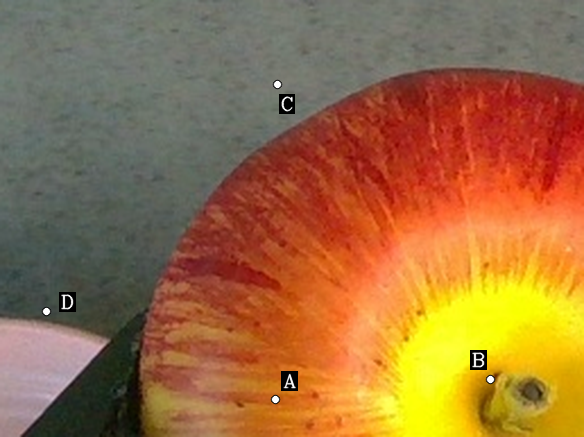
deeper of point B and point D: point D
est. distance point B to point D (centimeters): 23
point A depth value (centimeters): 8
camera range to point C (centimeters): 33
